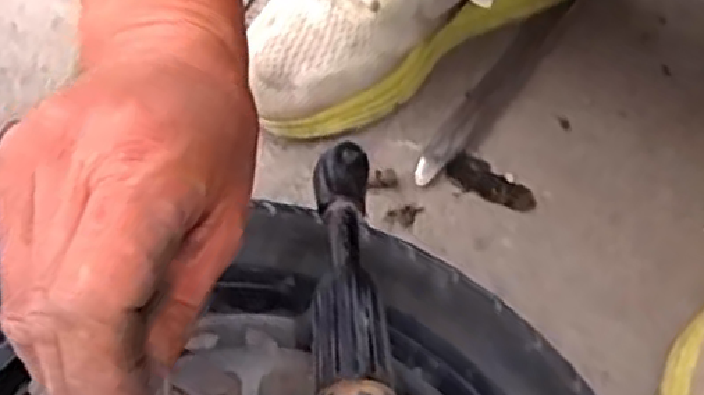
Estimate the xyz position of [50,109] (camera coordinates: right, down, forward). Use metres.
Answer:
(-0.081, -0.024, 0.227)

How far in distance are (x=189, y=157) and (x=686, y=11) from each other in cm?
46.1

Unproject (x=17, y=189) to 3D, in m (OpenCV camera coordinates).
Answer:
(-0.091, -0.002, 0.232)

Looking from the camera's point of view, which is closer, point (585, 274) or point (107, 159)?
point (107, 159)

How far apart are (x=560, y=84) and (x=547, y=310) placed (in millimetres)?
156

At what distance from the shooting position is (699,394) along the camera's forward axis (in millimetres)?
428

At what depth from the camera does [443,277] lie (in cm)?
40.9

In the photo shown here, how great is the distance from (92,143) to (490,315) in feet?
0.755

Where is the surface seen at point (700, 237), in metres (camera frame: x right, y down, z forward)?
(0.188, 0.020, 0.500)

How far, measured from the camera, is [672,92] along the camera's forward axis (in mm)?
561

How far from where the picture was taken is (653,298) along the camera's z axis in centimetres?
48.5

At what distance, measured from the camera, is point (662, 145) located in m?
0.536

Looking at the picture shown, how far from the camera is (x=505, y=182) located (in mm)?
524

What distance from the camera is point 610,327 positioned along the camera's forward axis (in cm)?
47.6

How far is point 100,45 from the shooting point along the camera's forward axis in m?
0.290

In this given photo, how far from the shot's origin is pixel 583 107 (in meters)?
0.551

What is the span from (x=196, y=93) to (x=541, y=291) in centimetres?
29.0

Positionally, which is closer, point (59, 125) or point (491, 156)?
point (59, 125)

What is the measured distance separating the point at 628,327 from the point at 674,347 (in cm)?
2.3

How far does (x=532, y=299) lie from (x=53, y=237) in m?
0.314
